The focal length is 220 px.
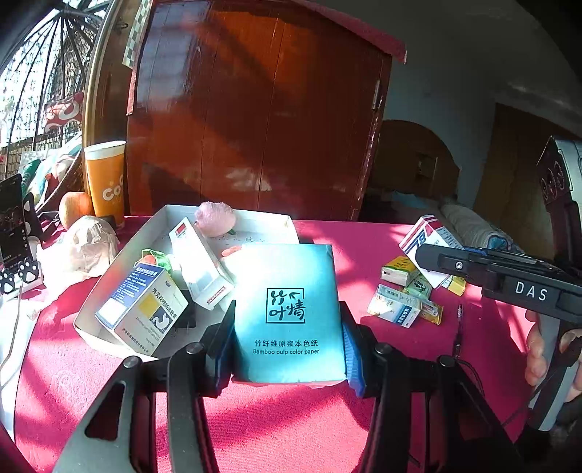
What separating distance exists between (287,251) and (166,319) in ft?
0.494

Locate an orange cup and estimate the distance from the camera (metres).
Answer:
(106, 178), 0.278 metres

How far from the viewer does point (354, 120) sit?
0.424m

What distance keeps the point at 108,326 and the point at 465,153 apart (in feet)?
11.895

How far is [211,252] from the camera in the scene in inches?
10.69

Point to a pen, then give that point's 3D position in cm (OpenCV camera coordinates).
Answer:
(459, 333), at (26.3, 13.4, 25.2)

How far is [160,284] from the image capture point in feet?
0.586

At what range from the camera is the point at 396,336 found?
252 mm

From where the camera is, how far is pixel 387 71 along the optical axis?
1.204 ft

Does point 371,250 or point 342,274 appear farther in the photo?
point 371,250

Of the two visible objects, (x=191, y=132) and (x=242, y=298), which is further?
(x=191, y=132)

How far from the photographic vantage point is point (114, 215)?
12.64 inches

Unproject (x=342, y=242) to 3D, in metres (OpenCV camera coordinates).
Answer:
(0.111, -0.007, 0.453)

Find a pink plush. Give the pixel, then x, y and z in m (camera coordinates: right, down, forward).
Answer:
[215, 218], at (-0.124, -0.046, 0.361)

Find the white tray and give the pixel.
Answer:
[91, 320]

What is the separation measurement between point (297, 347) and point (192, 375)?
0.147 feet

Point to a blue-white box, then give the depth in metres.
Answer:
[395,306], 0.263 metres

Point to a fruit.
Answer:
(75, 207)

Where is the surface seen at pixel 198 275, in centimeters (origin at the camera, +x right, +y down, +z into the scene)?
(-10.1, 3.3, 23.6)

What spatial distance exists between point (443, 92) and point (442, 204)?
4.885 ft

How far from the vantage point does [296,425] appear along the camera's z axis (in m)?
0.149

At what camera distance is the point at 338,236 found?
47.7cm
